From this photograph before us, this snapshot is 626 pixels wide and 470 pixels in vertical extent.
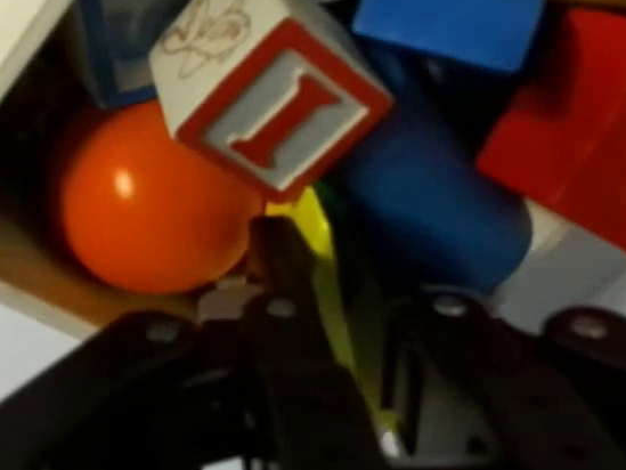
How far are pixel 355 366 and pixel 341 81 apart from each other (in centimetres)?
5.1

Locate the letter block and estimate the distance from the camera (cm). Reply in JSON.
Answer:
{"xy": [273, 75], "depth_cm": 14.3}

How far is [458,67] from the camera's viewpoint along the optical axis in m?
0.161

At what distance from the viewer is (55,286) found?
17.2cm

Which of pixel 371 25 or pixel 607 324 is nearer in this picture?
pixel 607 324

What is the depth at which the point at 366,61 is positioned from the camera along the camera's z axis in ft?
0.539

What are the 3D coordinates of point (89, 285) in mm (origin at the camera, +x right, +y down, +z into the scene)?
(-50, 12, 182)

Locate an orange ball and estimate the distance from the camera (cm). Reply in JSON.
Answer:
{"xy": [148, 203], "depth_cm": 16.6}

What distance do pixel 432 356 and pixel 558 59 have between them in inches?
2.86

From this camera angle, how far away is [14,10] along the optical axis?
0.143 meters

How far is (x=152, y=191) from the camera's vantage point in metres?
0.165

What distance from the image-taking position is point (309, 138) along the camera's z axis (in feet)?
0.500

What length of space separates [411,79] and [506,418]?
87 mm

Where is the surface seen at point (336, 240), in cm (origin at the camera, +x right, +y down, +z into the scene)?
(0.4, 0.1, 16.1)

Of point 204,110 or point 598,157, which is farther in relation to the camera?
point 598,157

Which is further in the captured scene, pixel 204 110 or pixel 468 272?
pixel 468 272

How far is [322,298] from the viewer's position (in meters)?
0.160

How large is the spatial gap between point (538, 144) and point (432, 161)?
0.78 inches

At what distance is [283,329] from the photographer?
0.124m
